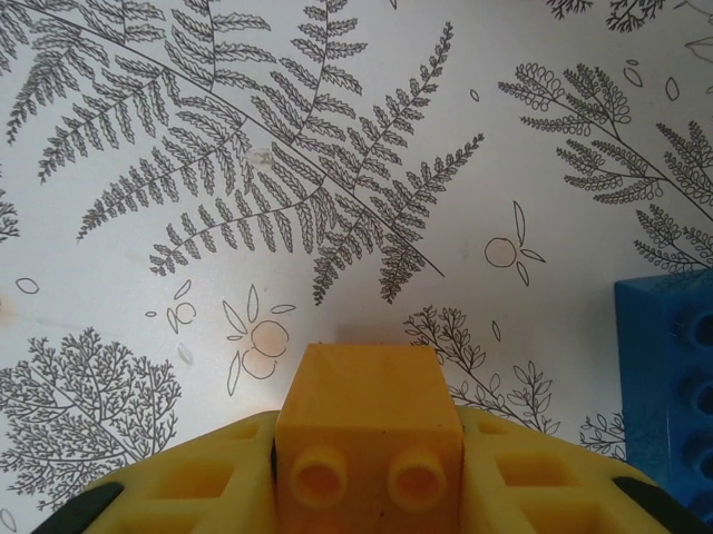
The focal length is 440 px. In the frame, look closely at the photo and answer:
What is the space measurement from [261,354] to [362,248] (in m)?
0.04

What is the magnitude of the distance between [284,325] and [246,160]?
0.149 feet

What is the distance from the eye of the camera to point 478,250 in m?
0.12

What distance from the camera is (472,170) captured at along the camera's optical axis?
0.11 meters

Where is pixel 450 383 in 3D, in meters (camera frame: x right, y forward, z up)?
(0.025, 0.121, -0.033)

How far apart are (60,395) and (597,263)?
0.511 ft

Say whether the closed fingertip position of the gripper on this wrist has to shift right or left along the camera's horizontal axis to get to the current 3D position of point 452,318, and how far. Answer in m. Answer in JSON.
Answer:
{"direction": "right", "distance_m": 0.024}

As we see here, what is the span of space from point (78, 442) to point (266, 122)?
10.8 cm

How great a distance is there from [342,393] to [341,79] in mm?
77

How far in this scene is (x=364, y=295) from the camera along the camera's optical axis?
4.65 inches

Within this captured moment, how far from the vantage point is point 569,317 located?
0.385 ft

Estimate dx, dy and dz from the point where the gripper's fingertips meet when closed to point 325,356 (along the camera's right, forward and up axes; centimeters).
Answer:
(-0.9, 1.0, 1.4)

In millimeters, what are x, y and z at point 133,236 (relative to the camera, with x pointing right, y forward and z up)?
(-62, 118, 8)

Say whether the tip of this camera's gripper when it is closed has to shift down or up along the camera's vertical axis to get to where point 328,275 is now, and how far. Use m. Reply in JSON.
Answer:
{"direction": "up", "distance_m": 0.033}

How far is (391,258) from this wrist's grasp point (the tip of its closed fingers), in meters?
0.04

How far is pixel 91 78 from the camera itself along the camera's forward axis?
0.11m

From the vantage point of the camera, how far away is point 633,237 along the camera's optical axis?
0.11 meters

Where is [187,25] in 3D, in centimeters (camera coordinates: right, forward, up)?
(-4.4, 10.9, 6.1)

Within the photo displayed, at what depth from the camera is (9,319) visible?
12.3 centimetres

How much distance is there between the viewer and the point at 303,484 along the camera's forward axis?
74 mm

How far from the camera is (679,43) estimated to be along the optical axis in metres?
0.11

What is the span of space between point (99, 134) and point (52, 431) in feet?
0.29
